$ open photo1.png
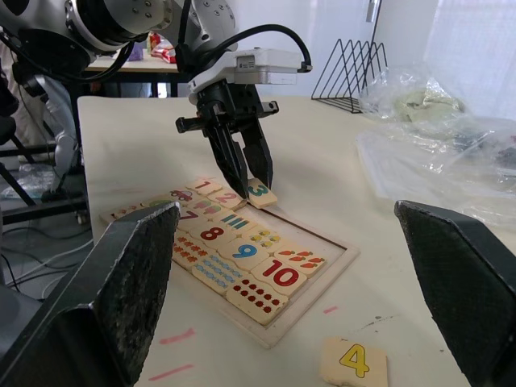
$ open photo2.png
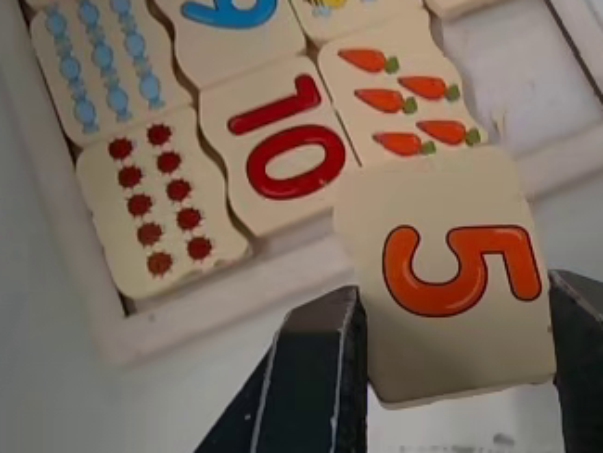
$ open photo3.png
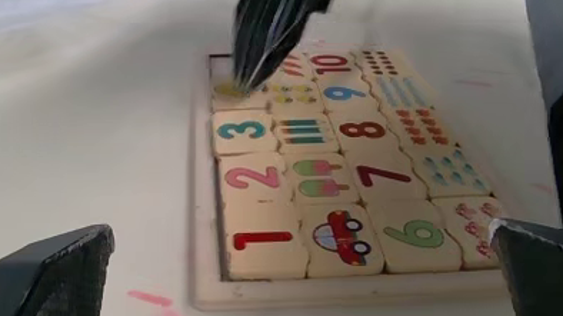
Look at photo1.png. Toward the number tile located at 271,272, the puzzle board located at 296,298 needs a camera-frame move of 1.7 centimetres to the left, 1.4 centimetres up and 1.8 centimetres forward.
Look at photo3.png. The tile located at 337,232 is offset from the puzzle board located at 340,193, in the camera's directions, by 0.4 centimetres to the left, 1.4 centimetres down and 2.0 centimetres back.
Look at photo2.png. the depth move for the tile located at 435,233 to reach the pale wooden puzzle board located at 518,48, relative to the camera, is farther
